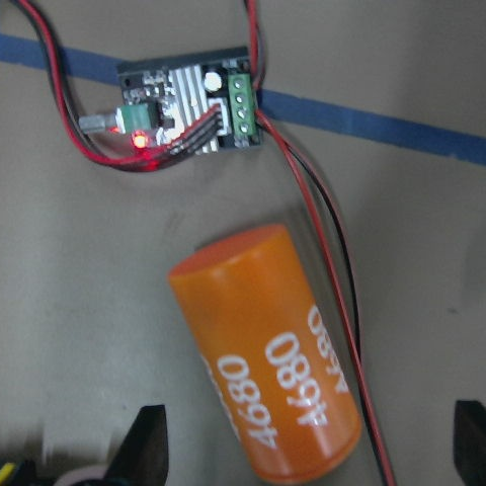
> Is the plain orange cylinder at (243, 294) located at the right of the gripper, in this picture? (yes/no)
No.
